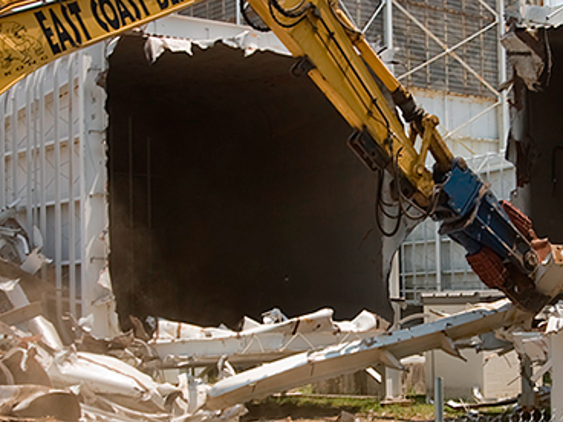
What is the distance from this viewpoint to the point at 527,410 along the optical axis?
12.1m

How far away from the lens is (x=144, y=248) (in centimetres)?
1747

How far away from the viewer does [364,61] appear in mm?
10141

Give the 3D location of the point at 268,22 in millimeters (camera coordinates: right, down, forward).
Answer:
(-124, -1828, 9664)

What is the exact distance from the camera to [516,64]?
40.8 feet

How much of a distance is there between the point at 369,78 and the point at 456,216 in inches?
64.8

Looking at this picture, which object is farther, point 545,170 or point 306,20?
point 545,170

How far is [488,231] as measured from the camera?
32.6 ft

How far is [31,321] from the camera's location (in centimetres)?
1309

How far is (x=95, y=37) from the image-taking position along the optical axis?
787 centimetres

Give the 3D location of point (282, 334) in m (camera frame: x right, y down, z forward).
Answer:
(0.01, 1.59, 13.01)

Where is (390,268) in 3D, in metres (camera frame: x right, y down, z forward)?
(1.76, 0.92, 16.06)

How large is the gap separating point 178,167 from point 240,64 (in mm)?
2985

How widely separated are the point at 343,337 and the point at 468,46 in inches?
988

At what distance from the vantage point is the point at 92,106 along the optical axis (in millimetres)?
13634

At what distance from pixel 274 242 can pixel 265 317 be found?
4.04 meters

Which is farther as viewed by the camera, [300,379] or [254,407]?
[254,407]

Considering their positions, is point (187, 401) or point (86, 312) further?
point (86, 312)

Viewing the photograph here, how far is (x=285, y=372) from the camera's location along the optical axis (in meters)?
10.6

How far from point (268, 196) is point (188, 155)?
1.64 meters

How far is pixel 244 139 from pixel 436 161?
8656 mm

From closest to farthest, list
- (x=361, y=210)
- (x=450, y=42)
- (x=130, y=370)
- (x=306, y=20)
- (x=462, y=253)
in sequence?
(x=306, y=20)
(x=130, y=370)
(x=361, y=210)
(x=462, y=253)
(x=450, y=42)

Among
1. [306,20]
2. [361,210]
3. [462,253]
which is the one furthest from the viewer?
[462,253]
